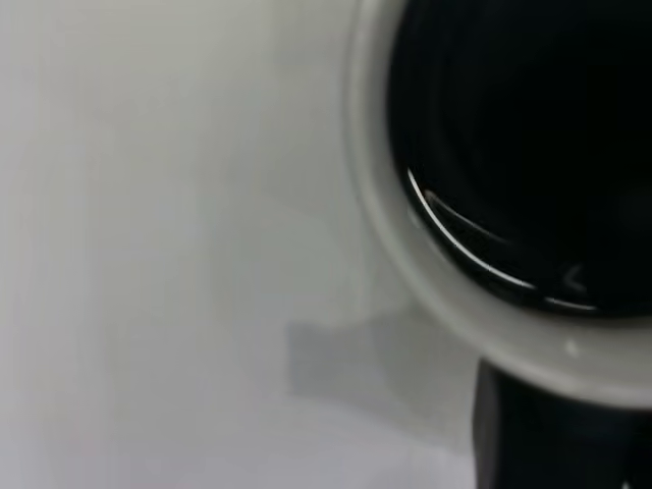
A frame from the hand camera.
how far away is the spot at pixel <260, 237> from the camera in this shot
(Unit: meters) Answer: About 0.193m.
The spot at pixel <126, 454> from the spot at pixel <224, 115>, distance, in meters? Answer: About 0.122m.
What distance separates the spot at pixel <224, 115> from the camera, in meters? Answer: About 0.189m.
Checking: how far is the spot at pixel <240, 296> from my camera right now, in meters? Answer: About 0.195m.
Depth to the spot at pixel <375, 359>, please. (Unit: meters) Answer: About 0.190m.
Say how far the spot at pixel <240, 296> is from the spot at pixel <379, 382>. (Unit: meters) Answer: About 0.050m.
